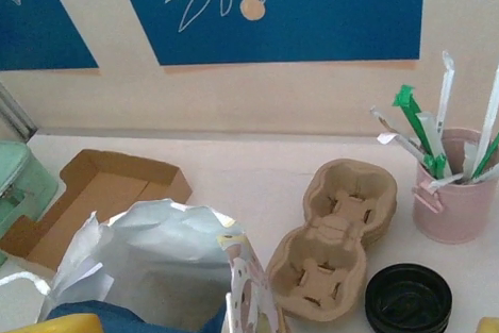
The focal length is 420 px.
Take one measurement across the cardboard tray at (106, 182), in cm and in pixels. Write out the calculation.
True span ≈ 26.3 cm
Edges: (1, 250), (159, 162)
Span in pixels = √((159 - 1)² + (250 - 162)²) = 181 px
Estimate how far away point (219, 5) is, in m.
0.592
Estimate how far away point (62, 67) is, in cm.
76.2
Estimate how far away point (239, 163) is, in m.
0.699
